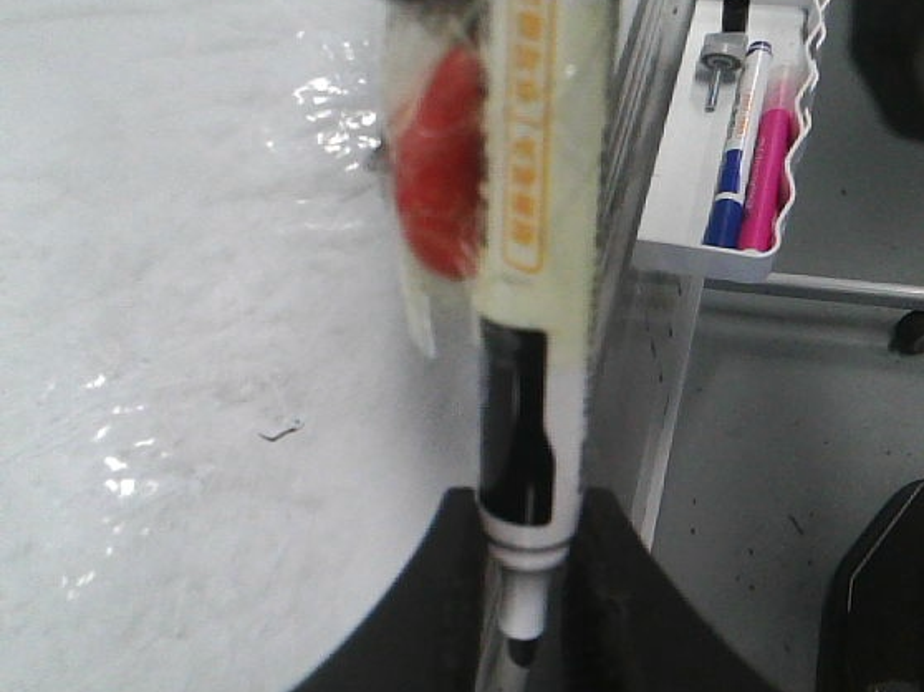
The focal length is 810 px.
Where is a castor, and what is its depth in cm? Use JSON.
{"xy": [919, 333], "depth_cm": 106.5}
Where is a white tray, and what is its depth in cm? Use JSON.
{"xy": [737, 151], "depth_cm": 42.2}
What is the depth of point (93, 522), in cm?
15.8
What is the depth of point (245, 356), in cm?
18.2
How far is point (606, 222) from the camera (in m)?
0.25
